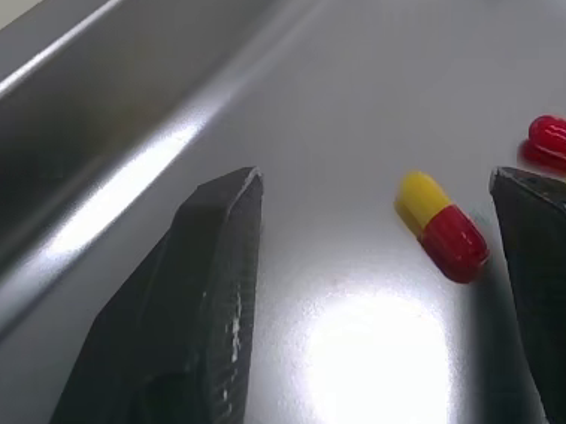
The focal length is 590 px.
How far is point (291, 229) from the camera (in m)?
0.10
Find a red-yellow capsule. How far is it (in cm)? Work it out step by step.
Location: (447, 233)
Edge pixels: (405, 178), (476, 273)
Size in the image = sqrt((476 - 405)^2 + (273 - 178)^2) = 119 px
True size ≈ 2.1 cm
Distance = focal length * true size / size in the image = 590 * 2.1 / 119 = 10.4 cm
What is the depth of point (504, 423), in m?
0.09
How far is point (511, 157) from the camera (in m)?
0.12
